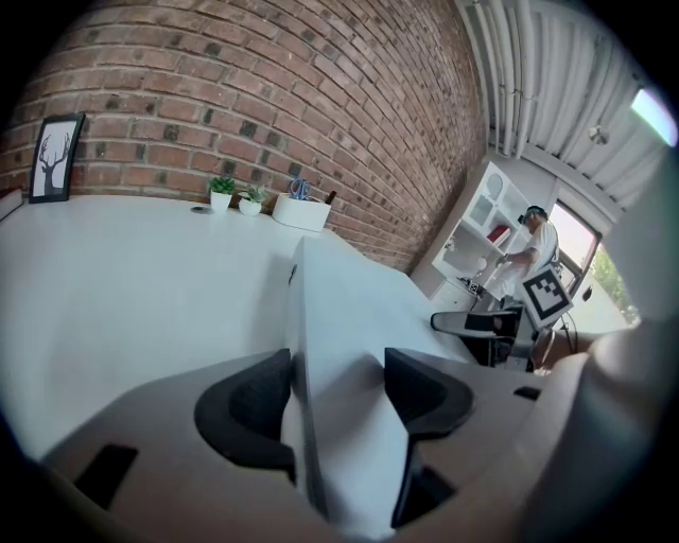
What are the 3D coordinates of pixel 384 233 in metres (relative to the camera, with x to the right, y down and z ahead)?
(0.309, -0.262, 1.074)

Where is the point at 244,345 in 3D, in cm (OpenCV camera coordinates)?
(-9.3, 7.2, 13.6)

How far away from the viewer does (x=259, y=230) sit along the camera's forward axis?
14.43 inches

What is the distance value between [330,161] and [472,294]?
56.36 inches

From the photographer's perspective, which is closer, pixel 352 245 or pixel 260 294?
pixel 260 294

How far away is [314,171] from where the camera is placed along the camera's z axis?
0.52m

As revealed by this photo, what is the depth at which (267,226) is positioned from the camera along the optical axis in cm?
41.3

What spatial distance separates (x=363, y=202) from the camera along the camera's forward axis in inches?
30.25

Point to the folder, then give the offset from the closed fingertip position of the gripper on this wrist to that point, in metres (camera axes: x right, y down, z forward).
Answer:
(349, 317), offset (-0.001, -0.018, 0.010)

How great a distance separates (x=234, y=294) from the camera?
0.593 feet

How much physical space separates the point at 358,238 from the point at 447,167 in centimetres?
106.8

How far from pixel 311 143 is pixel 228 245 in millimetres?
440

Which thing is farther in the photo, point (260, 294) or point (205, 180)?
point (205, 180)

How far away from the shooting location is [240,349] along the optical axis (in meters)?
0.13

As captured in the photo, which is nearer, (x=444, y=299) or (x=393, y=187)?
(x=393, y=187)

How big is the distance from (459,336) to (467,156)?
6.624ft

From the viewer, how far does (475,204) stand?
47.02 inches

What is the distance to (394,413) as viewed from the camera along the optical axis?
2.93 inches
